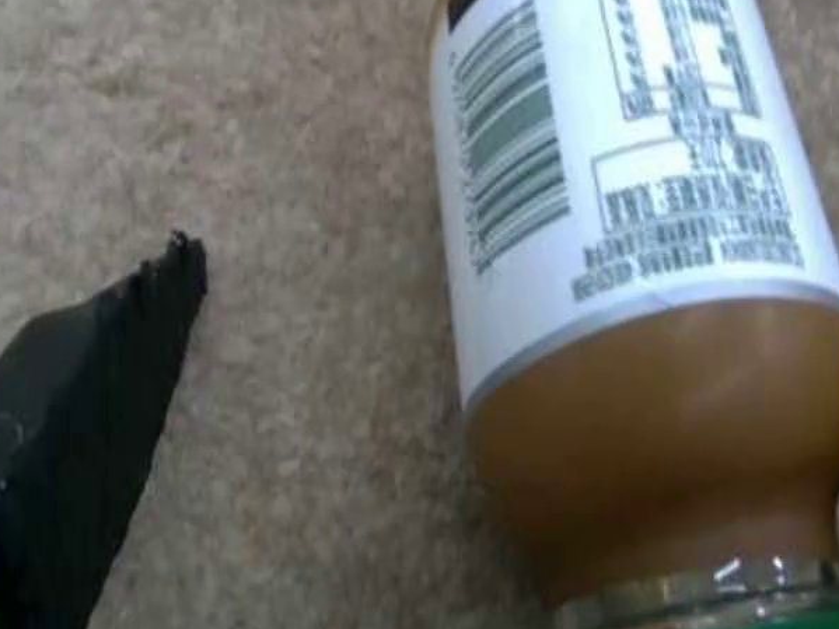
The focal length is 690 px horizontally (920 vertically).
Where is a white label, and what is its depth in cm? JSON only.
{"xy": [626, 175], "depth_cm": 8.0}
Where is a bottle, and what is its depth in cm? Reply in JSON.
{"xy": [660, 357], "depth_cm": 7.5}
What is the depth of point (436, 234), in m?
0.129
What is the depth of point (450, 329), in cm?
12.2
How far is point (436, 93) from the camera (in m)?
0.108
